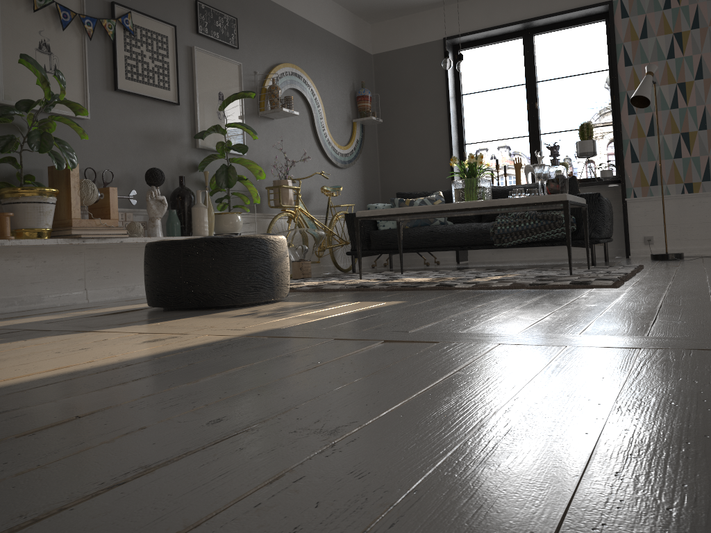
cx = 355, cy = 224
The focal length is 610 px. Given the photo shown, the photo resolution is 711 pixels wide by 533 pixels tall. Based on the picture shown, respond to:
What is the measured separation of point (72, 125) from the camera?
3.39 m

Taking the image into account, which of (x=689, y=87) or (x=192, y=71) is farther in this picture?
(x=689, y=87)

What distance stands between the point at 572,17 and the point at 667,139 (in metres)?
1.66

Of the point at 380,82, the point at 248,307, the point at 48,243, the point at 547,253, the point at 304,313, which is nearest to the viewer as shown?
the point at 304,313

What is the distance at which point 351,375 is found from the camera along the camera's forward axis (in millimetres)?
1254

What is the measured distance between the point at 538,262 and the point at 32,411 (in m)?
5.60

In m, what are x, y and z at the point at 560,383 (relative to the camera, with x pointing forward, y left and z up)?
(1.08, -0.36, -0.28)

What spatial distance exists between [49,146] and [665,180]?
17.8 feet

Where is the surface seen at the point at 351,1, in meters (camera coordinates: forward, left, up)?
(6.88, 0.04, 2.50)

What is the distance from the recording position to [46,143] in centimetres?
318

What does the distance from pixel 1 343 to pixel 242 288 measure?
106cm

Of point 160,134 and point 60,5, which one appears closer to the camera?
point 60,5

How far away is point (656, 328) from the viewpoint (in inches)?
63.9

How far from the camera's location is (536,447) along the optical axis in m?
0.76

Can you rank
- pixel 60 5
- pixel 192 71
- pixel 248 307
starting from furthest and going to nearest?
pixel 192 71 → pixel 60 5 → pixel 248 307

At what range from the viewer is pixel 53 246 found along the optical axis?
3676 millimetres

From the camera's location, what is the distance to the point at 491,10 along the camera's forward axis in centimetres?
688

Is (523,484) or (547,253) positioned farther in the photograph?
(547,253)

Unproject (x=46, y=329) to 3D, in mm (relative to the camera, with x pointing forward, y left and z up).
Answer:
(2400, 1206, -410)

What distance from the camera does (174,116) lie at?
4612 millimetres

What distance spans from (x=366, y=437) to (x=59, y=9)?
12.4 ft

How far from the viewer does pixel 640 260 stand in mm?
5446

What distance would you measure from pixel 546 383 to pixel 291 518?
0.63m
